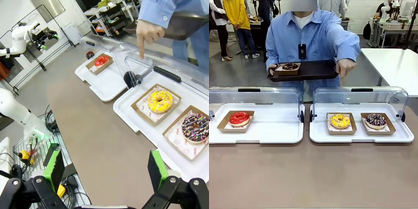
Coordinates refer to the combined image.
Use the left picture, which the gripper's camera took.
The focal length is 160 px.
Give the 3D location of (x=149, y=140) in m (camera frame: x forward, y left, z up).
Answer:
(0.494, -0.149, -0.118)

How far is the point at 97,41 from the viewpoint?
0.750 m

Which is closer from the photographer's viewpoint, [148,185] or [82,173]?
[148,185]

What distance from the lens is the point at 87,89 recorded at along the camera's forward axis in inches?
32.82

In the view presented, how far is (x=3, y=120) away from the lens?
335.1 cm

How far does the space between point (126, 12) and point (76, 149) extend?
3049 millimetres

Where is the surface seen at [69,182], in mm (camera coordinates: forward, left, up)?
(676, 163, -368)

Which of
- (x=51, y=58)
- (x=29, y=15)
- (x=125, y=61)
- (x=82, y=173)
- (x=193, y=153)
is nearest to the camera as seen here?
(x=193, y=153)

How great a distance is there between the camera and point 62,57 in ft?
12.016

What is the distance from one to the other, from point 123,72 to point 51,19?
3636mm

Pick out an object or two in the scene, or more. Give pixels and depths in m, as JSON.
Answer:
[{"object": "yellow donut", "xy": [159, 100], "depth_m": 0.561}]

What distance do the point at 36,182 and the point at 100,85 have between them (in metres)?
0.725

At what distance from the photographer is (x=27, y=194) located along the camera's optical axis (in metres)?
0.089

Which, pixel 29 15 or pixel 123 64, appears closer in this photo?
pixel 123 64

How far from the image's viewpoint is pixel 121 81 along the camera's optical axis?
740 mm

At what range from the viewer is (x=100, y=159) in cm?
53.6

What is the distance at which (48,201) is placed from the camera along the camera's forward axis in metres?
0.077

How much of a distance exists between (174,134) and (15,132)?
296.2cm
